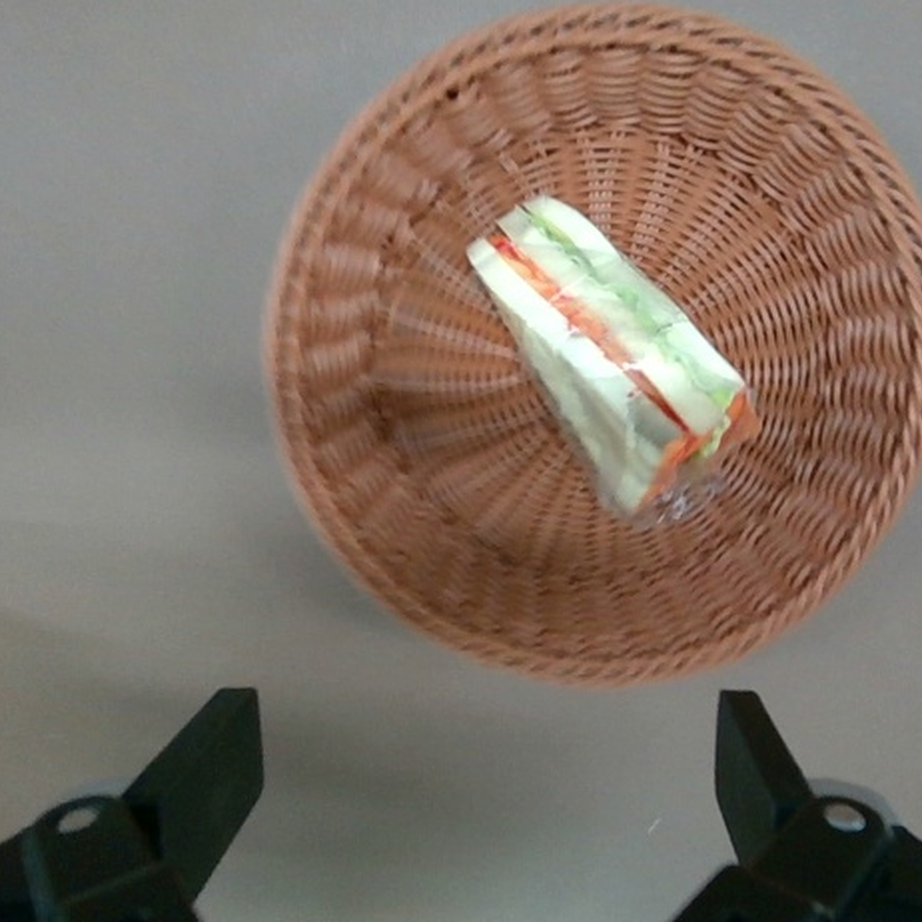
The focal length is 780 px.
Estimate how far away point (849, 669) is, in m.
0.425
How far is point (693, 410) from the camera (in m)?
0.262
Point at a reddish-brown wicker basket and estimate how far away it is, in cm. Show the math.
Pixel: (721, 162)
Opposite edges: (366, 583), (847, 102)
Size in pixels = √((847 − 366)² + (583 − 102)²) = 680 px
Real size ≈ 28.9 cm
Depth = focal length × real size ÷ size in pixels = 780 × 28.9 ÷ 680 = 33.1 cm
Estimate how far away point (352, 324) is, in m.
0.357
